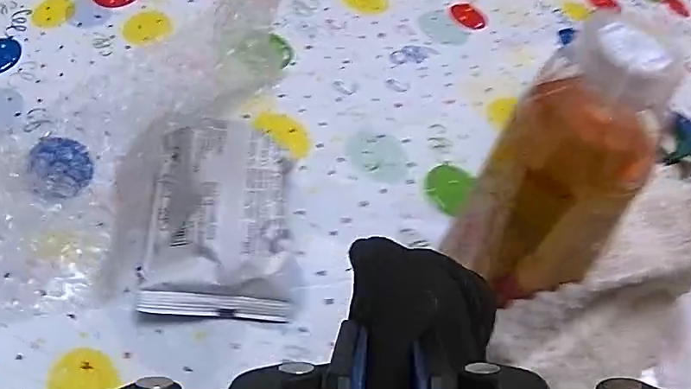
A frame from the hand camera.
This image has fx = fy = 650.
required jaw opening for the white packet at x=218, y=251 = 6.9 centimetres
range the white packet at x=218, y=251 to the orange bottle at x=573, y=154 = 16.8 centimetres
distance from the fluffy cloth at x=611, y=325 to the patterned cloth at x=409, y=56 = 28.2 centimetres
